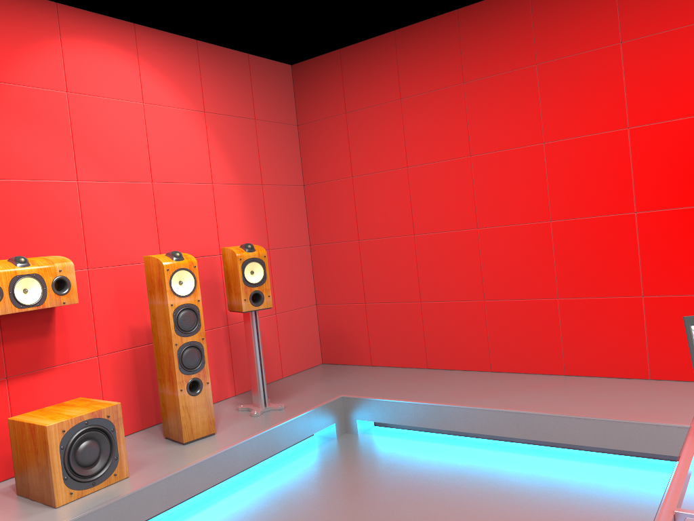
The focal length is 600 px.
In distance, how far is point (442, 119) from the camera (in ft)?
13.9

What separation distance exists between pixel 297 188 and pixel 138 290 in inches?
68.0

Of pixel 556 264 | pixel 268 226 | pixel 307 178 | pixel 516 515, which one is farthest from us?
pixel 307 178

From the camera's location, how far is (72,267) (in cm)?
309

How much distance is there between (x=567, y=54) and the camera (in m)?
3.70

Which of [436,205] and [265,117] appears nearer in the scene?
[436,205]

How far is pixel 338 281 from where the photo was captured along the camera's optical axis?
488cm

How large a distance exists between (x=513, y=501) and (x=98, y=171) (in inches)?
112

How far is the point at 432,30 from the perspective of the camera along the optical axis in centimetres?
421

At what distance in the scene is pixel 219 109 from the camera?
429cm

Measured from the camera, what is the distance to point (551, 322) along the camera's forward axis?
391cm

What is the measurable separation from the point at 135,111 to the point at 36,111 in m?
0.63

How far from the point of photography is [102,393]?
3435 millimetres

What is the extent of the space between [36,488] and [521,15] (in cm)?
377

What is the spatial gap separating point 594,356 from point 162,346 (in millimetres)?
2609

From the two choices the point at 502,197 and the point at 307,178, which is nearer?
the point at 502,197

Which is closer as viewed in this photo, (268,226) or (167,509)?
(167,509)

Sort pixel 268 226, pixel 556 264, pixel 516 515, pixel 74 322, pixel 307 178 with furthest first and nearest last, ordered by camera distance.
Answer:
pixel 307 178 → pixel 268 226 → pixel 556 264 → pixel 74 322 → pixel 516 515

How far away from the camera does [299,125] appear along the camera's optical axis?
498cm

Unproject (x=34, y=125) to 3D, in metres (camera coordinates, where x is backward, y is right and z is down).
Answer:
(-3.21, -1.67, -0.72)

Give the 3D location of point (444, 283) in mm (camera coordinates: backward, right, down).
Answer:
(-4327, 705, 168)

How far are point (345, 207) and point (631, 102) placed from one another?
215 cm

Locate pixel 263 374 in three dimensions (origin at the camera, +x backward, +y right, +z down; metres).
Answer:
(-3.77, -0.52, 0.71)
